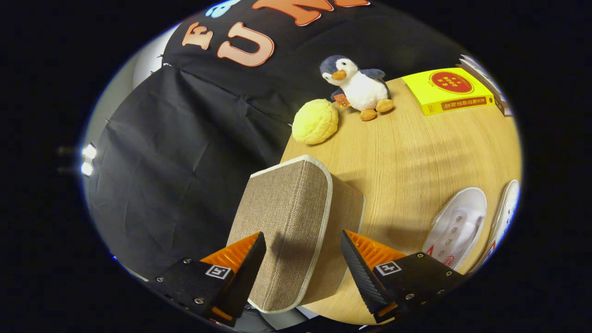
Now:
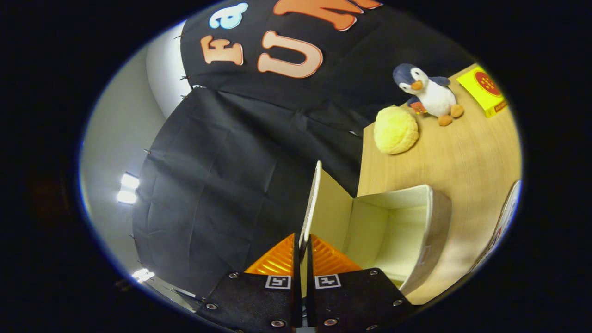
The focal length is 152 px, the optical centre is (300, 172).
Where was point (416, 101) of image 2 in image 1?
[340, 93]
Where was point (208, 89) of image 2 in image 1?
[173, 68]
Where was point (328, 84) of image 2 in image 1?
[274, 74]
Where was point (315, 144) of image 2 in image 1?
[250, 130]
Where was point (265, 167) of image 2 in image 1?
[197, 147]
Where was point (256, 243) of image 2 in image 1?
[181, 222]
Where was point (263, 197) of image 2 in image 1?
[190, 177]
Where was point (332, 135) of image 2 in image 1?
[269, 124]
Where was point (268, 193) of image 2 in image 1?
[195, 173]
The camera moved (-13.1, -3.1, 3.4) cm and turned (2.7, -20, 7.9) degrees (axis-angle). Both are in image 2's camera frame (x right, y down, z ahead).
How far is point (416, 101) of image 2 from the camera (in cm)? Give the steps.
In image 1: (340, 93)
Lens distortion: too large to triangulate
Depth ≈ 29.6 cm
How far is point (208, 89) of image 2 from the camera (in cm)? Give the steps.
In image 1: (173, 68)
Lens distortion: too large to triangulate
Depth ≈ 86.3 cm
